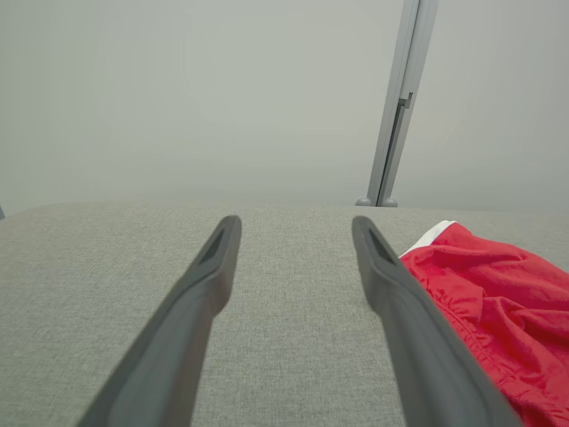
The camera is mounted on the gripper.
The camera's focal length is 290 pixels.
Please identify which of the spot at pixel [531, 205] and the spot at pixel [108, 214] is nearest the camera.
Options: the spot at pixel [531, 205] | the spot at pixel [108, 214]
the spot at pixel [108, 214]

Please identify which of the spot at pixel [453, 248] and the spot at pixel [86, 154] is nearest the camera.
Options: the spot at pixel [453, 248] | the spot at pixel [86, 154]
the spot at pixel [453, 248]

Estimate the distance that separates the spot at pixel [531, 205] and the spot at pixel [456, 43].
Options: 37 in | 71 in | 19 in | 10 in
19 in

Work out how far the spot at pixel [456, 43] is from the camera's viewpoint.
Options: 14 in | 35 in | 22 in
22 in

